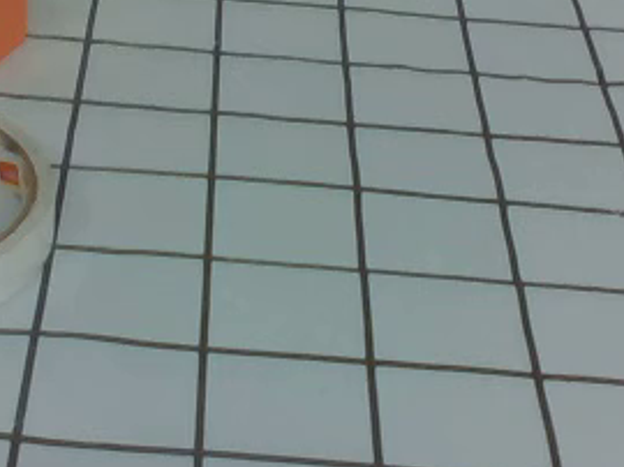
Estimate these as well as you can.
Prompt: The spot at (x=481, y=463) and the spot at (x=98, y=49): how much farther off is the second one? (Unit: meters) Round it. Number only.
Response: 0.11

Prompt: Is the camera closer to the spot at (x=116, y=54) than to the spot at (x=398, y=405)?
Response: no

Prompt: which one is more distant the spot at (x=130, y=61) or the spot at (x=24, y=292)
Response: spot at (x=130, y=61)

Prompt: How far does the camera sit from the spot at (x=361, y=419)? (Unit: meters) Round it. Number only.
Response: 0.34

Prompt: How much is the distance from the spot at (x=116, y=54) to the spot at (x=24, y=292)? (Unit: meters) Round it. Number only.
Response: 0.11

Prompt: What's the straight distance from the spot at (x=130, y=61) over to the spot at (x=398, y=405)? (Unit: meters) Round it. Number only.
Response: 0.16

